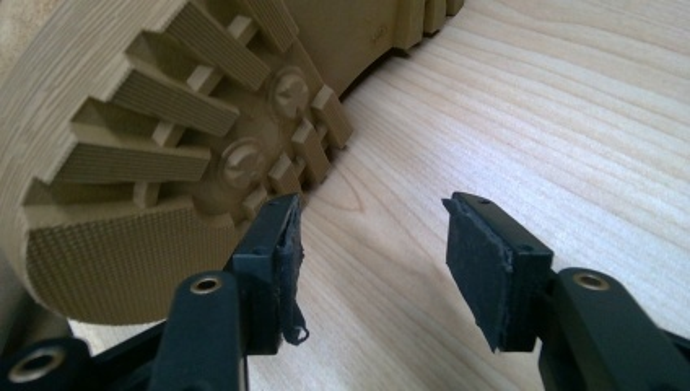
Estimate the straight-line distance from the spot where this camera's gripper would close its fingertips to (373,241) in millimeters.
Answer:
22

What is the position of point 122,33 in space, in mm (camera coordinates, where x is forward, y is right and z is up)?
(73, -46, 34)

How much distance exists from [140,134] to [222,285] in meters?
0.041

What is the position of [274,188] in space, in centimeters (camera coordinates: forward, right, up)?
(12.4, -2.5, 0.2)

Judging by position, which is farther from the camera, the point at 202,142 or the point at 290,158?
the point at 290,158

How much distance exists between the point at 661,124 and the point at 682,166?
18 millimetres

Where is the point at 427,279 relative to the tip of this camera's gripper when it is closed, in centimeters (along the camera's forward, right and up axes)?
(0.9, 2.0, -2.2)

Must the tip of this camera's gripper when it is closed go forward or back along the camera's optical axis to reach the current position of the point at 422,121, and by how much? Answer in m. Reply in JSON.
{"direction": "forward", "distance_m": 0.037}

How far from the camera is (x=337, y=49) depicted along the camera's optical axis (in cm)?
13.1

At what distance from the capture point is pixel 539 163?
12.9 cm

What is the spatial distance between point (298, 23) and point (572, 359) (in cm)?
10.9

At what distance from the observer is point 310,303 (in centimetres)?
12.7

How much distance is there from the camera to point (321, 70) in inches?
5.15

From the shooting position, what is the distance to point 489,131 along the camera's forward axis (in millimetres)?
140

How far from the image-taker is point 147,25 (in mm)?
72

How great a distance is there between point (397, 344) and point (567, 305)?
0.212ft

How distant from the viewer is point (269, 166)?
0.382 ft

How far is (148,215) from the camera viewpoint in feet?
0.281

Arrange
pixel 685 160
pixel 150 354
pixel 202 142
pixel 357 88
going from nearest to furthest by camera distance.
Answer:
pixel 150 354 < pixel 202 142 < pixel 685 160 < pixel 357 88

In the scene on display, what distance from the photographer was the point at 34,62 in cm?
7.9

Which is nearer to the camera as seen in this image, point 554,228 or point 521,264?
point 521,264

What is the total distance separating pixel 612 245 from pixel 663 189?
0.026m

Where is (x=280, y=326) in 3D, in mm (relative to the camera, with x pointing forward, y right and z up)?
(72, -13, -27)

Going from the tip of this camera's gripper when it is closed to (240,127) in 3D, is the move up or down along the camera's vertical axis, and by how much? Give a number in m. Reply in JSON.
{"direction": "up", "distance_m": 0.025}

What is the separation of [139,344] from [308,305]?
0.234 ft

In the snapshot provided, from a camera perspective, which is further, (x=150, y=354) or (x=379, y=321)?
(x=379, y=321)

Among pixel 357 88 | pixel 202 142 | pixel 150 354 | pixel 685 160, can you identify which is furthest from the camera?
pixel 357 88
